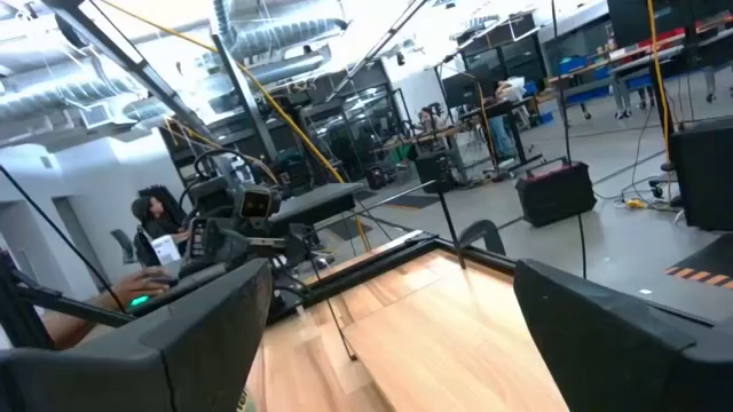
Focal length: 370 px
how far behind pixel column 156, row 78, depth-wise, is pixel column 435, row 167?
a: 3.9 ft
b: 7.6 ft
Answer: a
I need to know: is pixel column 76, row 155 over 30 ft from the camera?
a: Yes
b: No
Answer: b
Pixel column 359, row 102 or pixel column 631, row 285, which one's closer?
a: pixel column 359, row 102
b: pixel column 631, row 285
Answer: b
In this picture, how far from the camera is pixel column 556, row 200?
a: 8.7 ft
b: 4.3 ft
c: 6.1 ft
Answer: a
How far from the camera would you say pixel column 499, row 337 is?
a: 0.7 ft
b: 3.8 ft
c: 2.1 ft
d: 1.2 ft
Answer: d
